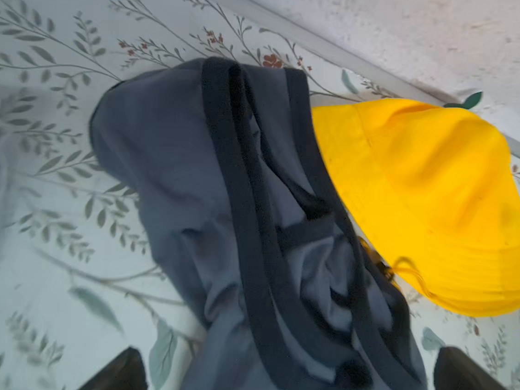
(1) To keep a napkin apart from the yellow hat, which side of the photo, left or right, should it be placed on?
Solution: Left
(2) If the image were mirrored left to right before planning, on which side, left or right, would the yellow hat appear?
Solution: Left
